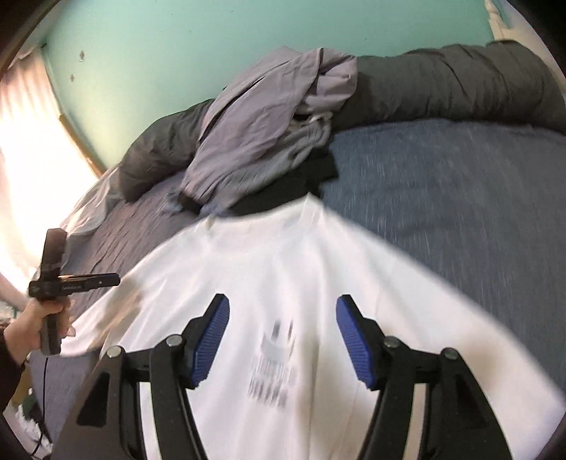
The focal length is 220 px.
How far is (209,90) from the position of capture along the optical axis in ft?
2.443

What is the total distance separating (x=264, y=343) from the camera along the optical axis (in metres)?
0.189

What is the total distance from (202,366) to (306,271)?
168 millimetres

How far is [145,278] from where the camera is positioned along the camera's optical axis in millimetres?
321

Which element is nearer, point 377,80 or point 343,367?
point 343,367

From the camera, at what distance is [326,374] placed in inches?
5.90

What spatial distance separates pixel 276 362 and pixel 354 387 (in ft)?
0.239

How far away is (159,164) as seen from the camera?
0.661 m

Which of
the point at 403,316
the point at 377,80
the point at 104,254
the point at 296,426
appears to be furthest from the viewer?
the point at 104,254

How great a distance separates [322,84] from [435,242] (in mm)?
391

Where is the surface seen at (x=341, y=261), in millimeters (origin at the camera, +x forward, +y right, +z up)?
(220, 61, -21)

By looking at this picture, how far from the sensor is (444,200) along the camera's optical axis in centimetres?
22.2

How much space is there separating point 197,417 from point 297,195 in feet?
1.013

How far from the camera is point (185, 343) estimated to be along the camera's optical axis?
0.237ft

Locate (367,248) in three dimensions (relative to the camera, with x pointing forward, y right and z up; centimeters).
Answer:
(21.7, 8.8, -0.8)

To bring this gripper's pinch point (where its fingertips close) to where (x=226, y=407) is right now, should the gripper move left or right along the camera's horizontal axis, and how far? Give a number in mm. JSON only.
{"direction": "left", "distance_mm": 54}

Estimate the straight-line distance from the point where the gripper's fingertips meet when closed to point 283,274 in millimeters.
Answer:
108

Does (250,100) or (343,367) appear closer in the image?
(343,367)

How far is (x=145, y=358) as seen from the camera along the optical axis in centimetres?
6.4

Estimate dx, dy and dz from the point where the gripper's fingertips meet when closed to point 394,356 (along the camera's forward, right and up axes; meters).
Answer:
(-0.066, 0.039, -0.006)

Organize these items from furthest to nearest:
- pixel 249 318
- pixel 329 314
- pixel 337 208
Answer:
pixel 337 208 > pixel 249 318 > pixel 329 314

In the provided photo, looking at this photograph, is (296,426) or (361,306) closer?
(296,426)

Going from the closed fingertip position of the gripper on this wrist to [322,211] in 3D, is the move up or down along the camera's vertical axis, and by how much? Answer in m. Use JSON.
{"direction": "up", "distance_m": 0.074}

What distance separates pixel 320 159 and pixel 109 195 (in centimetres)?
112.1

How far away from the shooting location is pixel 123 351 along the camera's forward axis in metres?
0.061

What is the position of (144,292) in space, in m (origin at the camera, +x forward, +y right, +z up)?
(0.303, -0.233, -0.086)

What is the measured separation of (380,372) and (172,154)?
0.786 meters
